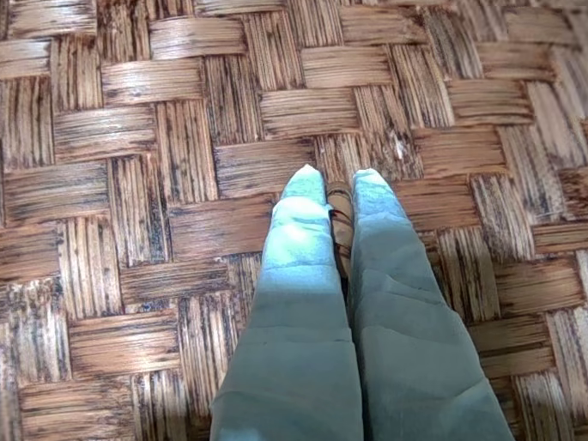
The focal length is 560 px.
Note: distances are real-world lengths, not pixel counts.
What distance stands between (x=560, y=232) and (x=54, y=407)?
0.444ft

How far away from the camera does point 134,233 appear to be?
13.5cm

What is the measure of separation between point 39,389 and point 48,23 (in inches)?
3.69

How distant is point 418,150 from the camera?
0.500ft

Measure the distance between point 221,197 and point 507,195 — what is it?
3.06 inches

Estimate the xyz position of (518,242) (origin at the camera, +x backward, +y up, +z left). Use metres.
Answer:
(-0.151, -0.006, -0.060)

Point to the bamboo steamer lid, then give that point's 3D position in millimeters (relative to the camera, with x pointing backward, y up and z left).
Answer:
[81, 153], at (-139, 17, 53)

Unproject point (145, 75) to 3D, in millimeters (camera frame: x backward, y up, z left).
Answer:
(-146, 38, 39)

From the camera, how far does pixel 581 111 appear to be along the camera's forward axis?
0.523 ft

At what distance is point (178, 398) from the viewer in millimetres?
128

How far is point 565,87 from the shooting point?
16.0 centimetres

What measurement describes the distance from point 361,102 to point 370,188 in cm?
2.8

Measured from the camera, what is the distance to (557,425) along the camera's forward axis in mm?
141

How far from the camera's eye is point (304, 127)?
0.149 meters

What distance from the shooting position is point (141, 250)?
0.441 ft
